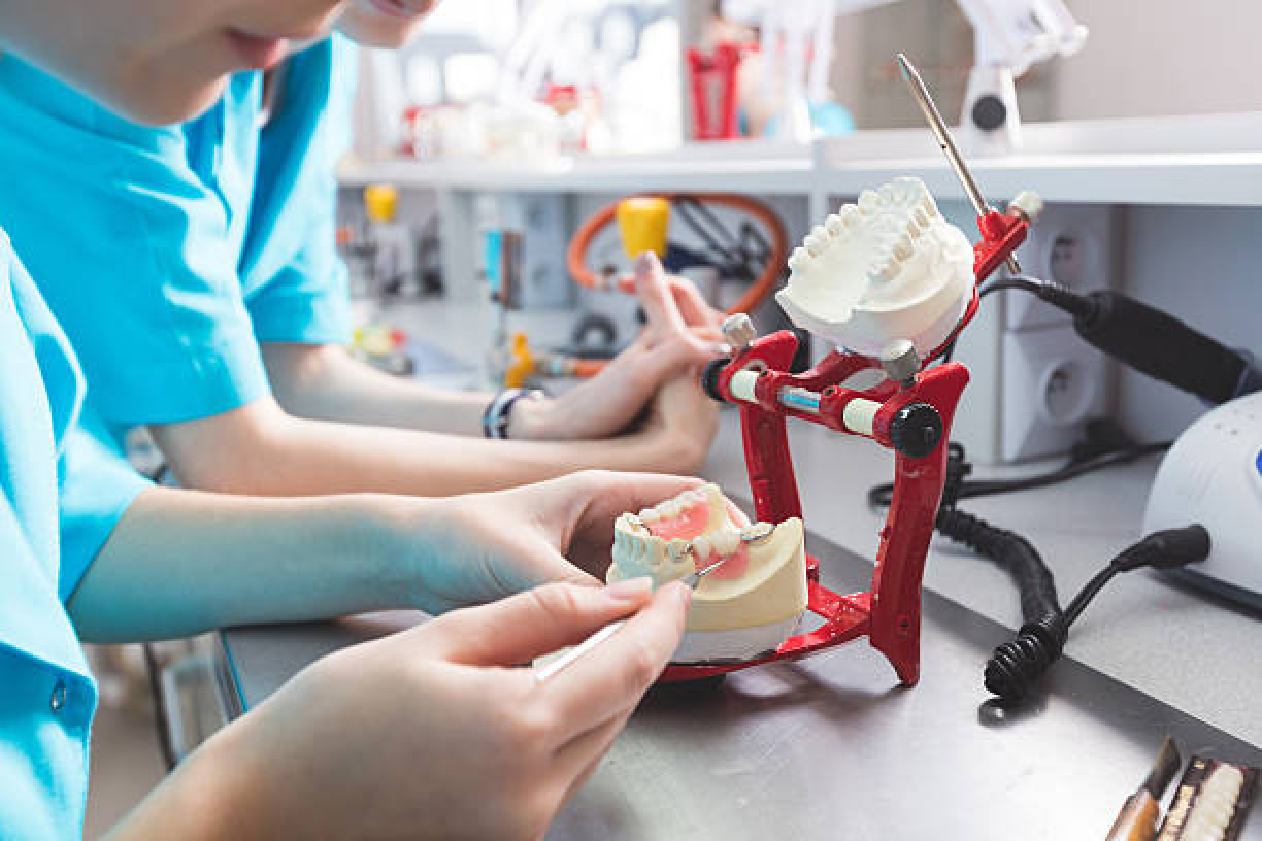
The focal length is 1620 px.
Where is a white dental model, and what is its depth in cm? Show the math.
Location: (728, 590)
Edges: (623, 514), (796, 625)
Span in pixels = sqrt((796 - 623)^2 + (625 - 514)^2) = 206 px
Physical span: about 6.8 cm
Distance from the camera = focal length * physical span / span in pixels = 1620 * 6.8 / 206 = 53.5 cm
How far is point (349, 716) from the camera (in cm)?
44.9
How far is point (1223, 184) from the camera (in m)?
0.661
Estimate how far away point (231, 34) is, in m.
0.527
